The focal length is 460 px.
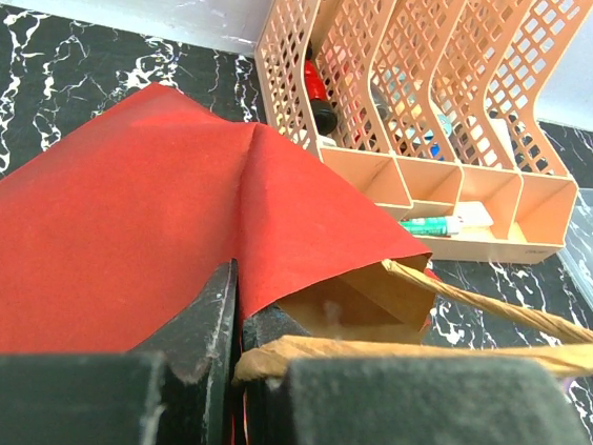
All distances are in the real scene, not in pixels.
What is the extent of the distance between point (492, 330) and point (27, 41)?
59.8 centimetres

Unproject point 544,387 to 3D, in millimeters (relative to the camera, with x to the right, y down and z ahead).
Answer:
(18, 12, 35)

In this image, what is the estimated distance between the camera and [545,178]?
538mm

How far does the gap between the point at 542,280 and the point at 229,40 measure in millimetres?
498

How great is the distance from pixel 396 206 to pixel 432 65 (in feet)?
0.694

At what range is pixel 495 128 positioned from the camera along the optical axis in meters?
0.559

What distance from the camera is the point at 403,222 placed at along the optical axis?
47.6 cm

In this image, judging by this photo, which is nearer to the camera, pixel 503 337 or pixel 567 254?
pixel 503 337

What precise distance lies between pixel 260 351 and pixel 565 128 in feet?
2.907

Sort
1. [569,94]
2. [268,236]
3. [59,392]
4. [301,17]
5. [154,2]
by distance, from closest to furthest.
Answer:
[59,392], [268,236], [301,17], [154,2], [569,94]

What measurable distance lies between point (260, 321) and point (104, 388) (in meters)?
0.066

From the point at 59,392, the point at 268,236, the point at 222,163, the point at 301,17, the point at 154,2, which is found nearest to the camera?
the point at 59,392

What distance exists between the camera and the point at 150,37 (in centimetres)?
56.2

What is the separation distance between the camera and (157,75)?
527 millimetres

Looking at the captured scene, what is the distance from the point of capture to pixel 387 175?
0.459 metres

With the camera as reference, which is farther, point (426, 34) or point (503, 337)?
point (426, 34)

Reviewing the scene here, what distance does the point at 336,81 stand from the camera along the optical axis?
58.6 cm

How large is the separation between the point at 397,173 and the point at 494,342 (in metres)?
0.205

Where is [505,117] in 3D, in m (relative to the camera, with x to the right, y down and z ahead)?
(0.273, -0.139, 0.631)

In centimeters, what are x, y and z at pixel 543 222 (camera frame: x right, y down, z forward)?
(29.2, 0.0, 57.7)

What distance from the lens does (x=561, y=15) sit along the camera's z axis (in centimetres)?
55.9

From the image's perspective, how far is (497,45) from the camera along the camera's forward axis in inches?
21.71

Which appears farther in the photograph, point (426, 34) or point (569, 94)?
point (569, 94)
